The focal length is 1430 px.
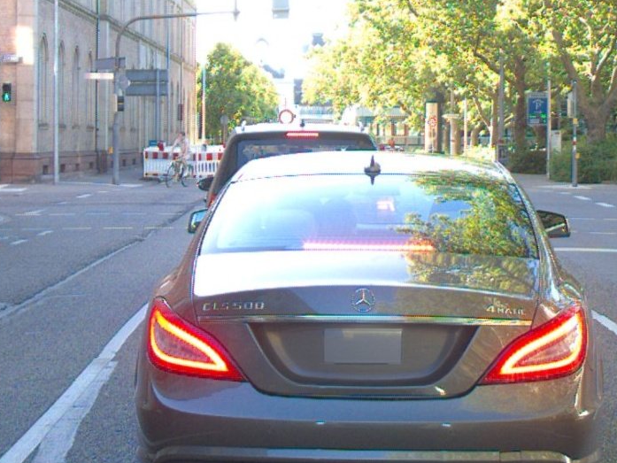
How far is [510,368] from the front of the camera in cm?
498

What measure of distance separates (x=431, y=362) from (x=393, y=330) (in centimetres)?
20

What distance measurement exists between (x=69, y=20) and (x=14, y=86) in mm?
6350

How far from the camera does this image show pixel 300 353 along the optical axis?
4.85 metres

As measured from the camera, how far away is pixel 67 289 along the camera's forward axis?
14.9 m

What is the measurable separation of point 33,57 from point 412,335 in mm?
40504

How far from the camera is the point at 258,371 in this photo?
505 cm

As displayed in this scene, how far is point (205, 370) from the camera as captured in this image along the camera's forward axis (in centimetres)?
507

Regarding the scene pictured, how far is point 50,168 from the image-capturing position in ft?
154

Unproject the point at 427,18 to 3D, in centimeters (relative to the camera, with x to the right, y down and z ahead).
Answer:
(569, -974, 6787)

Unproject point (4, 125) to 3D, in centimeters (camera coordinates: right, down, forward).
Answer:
(-936, -314, 4436)

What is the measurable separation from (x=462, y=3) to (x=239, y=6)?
21.0 m

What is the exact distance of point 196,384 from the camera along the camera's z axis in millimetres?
5042

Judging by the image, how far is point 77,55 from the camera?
2065 inches

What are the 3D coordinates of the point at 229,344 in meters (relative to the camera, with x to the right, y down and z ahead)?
(-0.28, 0.38, 5.07)

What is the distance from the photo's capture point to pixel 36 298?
14437mm
